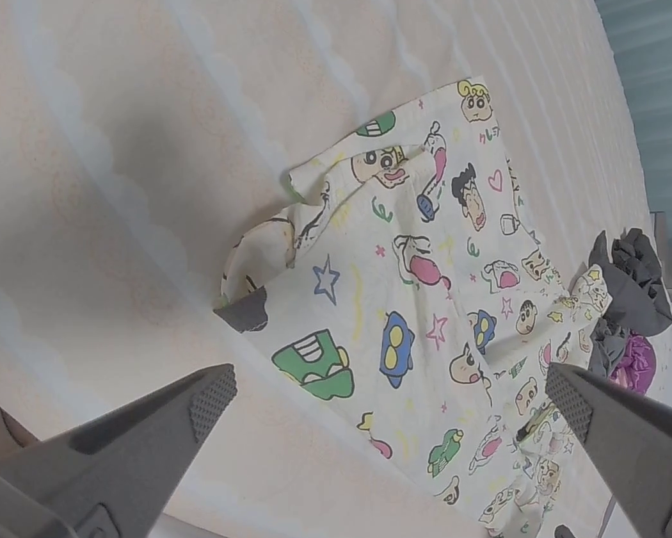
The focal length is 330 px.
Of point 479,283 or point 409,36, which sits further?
point 479,283

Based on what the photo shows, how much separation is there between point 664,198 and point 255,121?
6.794 feet

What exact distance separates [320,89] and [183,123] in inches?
3.49

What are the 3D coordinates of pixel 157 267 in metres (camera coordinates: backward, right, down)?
(-0.152, -0.084, 0.001)

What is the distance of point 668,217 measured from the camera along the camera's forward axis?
1.281 meters

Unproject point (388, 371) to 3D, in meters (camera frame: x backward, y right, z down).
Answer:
(-0.215, 0.033, 0.068)

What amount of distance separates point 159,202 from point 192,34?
3.58 inches

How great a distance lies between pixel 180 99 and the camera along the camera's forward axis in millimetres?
148

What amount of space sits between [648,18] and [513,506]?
1.568 m

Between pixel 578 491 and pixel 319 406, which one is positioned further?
pixel 578 491

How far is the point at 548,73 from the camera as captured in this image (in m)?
0.387

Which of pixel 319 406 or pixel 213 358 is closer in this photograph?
pixel 213 358

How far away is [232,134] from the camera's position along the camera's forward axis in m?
0.165

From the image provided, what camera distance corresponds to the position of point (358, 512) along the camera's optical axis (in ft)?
0.749

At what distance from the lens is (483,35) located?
0.289 metres

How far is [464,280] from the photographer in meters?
0.268

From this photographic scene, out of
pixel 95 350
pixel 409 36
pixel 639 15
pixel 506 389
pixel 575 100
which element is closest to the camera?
pixel 95 350

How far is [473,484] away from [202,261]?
332 millimetres

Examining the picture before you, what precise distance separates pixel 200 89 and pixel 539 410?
490 mm

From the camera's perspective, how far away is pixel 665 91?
82.4 cm

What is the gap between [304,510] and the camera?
20.4cm

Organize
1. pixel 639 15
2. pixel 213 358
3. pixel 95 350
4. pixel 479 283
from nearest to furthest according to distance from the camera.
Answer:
1. pixel 95 350
2. pixel 213 358
3. pixel 479 283
4. pixel 639 15

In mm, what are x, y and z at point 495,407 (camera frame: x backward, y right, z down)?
(-274, 139, 130)
